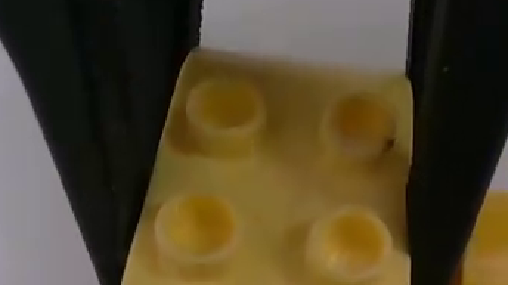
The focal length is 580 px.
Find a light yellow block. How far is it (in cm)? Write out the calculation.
Pixel: (269, 250)
Endpoints: (147, 198), (403, 212)
Span in pixels = sqrt((403 - 147)**2 + (212 - 198)**2) = 256 px
Real span ~ 3.1 cm
Depth = focal length * real span / span in pixels = 580 * 3.1 / 256 = 7.0 cm
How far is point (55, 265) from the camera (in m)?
0.12
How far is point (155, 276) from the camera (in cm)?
6.6
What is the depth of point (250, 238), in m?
0.07
